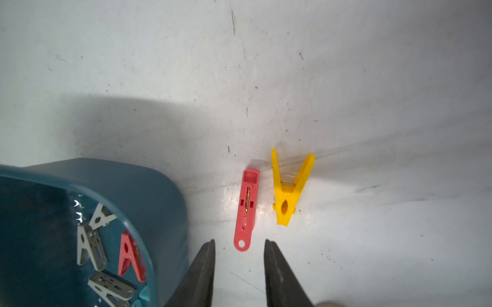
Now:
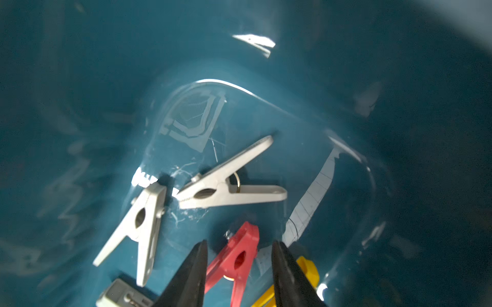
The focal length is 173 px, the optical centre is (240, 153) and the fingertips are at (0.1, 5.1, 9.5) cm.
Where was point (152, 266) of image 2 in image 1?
[106, 260]
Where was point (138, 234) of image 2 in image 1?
[85, 246]
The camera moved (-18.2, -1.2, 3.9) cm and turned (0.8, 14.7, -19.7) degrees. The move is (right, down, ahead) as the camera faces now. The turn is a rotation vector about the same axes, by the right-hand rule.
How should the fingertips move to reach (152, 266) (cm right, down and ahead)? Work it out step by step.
In image 1: (106, 260)
Lens distortion: small
Corrected for the turn = (106, 260) rotated by (-0.8, -14.7, 19.7) degrees = (-31, 221)
Parallax in x = -31 - 152 = -183 px
Pixels from centre = -31 - 240 = -271 px
Depth = (focal length * move right - pixels from centre * move ahead) / parallax = (173 * (-18.2) - (-271) * 3.9) / (-183) = (-3148.6 - (-1056.9)) / (-183) = -2091.7 / (-183) = 11.4 cm
Right of the camera: about -5.8 cm
Down from the camera: about 7.0 cm
Offset = (right, down, depth) - fingertips = (-5.8, 7.0, 11.4) - (0.1, 5.1, 9.5) = (-5.9, 1.9, 1.9) cm
Would the fingertips close on that exact spot? no
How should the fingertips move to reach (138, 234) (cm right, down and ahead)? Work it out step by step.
In image 1: (85, 246)
Lens distortion: small
Corrected for the turn = (85, 246) rotated by (-0.8, -14.7, 19.7) degrees = (-61, 196)
Parallax in x = -61 - 138 = -199 px
Pixels from centre = -61 - 240 = -301 px
Depth = (focal length * move right - pixels from centre * move ahead) / parallax = (173 * (-18.2) - (-301) * 3.9) / (-199) = (-3148.6 - (-1173.9)) / (-199) = -1974.7 / (-199) = 9.9 cm
Right of the camera: about -5.9 cm
Down from the camera: about 4.4 cm
Offset = (right, down, depth) - fingertips = (-5.9, 4.4, 9.9) - (0.1, 5.1, 9.5) = (-6.0, -0.7, 0.4) cm
Would the fingertips close on that exact spot? no
